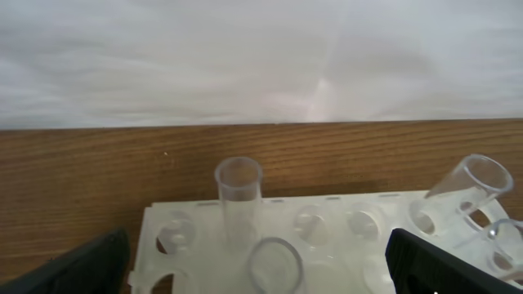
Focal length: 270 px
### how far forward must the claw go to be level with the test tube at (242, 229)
0.8 inches

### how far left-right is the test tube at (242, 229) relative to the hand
0.3 inches left

